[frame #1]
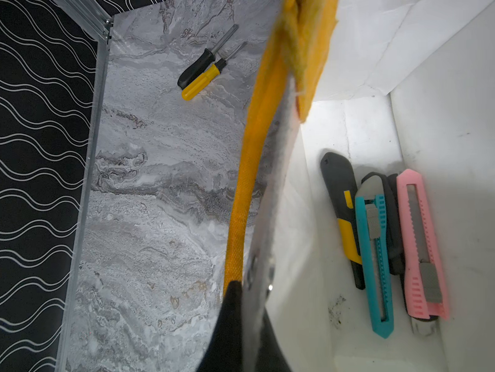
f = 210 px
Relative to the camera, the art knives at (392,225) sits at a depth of 235 millimeters.
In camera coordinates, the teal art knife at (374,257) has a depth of 228 millimeters.
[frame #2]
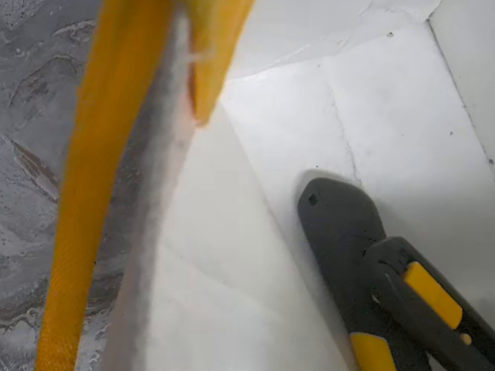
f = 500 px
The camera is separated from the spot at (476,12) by 300 millimeters.
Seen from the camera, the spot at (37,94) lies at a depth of 315 millimeters.
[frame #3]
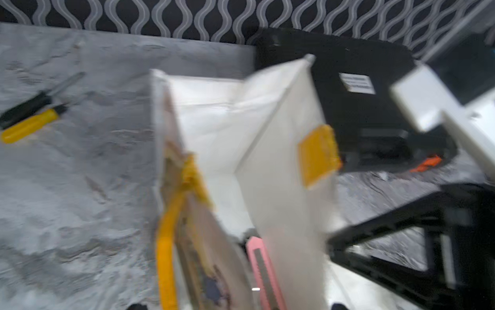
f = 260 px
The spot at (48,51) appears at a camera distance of 447 millimeters.
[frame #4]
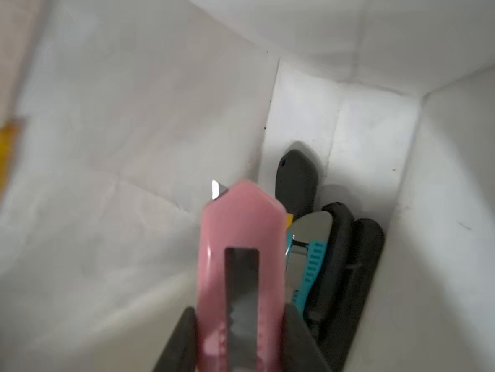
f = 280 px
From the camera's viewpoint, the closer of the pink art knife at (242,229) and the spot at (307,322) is the pink art knife at (242,229).
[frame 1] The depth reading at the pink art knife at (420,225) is 228 millimeters.
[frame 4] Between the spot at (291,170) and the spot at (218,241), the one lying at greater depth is the spot at (291,170).
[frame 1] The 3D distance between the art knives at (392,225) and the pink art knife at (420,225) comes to 26 millimeters.
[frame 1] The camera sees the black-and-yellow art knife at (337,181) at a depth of 257 millimeters.
